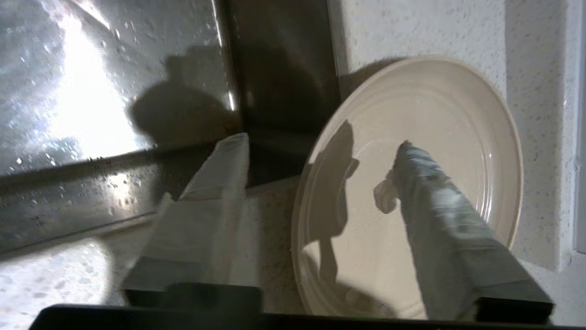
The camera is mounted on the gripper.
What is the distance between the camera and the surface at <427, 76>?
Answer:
Maybe 7.5 inches.
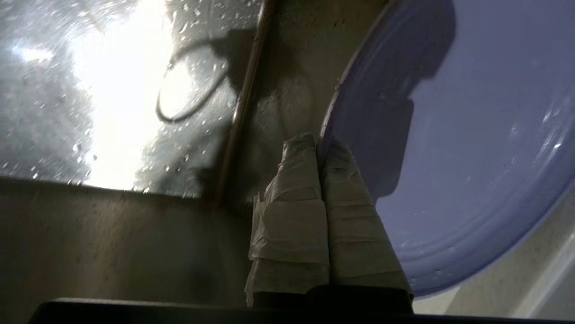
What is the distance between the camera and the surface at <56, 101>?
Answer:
Maybe 11.5 inches.
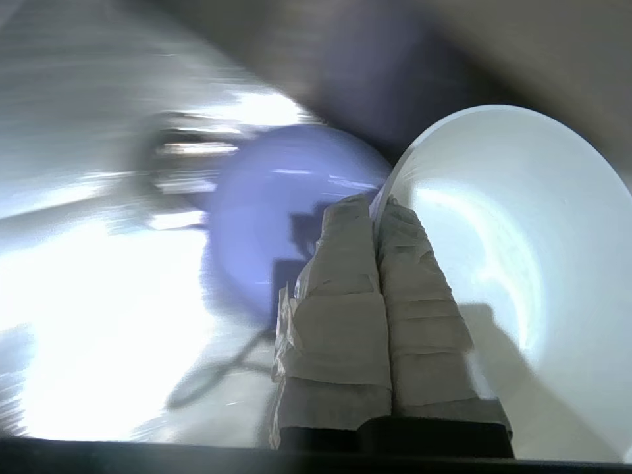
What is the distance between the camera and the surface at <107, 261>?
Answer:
Maybe 15.6 inches.
